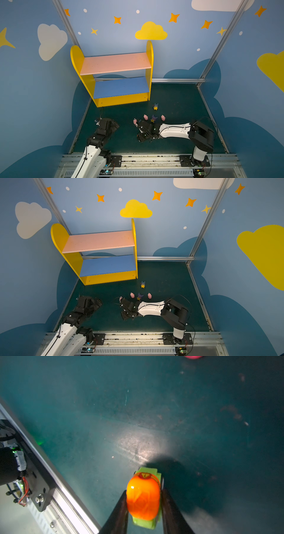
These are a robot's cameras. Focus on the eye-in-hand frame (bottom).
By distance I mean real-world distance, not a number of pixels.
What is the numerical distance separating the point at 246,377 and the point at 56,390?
0.220m

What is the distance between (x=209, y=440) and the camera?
0.084 metres

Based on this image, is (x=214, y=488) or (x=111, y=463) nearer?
(x=214, y=488)

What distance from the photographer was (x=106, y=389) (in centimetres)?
11.6

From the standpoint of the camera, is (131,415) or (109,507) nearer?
(131,415)

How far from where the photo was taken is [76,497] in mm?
153

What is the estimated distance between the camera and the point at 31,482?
0.548 feet

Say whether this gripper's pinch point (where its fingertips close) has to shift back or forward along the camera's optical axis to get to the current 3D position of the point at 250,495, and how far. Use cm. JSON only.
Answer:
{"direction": "back", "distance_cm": 1.7}

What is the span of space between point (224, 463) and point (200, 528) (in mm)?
61

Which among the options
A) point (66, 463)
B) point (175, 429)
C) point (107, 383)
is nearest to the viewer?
point (175, 429)

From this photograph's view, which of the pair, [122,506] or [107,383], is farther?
[107,383]

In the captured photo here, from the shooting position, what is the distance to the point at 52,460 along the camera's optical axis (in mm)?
170

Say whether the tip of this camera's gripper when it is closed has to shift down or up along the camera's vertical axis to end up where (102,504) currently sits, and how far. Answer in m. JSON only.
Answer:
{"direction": "down", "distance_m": 0.032}

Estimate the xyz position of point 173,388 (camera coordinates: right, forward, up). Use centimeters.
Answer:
(2.8, 9.0, 4.3)

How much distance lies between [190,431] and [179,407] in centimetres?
2.3

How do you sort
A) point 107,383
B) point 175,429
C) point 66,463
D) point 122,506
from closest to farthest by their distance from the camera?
1. point 122,506
2. point 175,429
3. point 107,383
4. point 66,463

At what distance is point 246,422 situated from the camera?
0.244 ft

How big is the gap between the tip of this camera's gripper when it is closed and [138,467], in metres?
0.028

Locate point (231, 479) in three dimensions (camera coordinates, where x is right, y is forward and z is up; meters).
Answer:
(0.073, 0.081, -0.030)

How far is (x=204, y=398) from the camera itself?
8.2 centimetres

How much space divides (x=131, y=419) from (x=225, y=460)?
0.091m

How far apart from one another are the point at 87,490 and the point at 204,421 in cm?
17.0

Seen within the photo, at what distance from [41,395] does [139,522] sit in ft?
0.744

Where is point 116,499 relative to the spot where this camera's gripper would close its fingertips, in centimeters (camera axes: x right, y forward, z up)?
(-3.4, 3.3, -2.1)

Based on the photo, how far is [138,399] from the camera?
0.338 feet

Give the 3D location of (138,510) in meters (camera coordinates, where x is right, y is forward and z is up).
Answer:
(-0.003, 0.070, -0.047)

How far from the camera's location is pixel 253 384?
7.1 centimetres
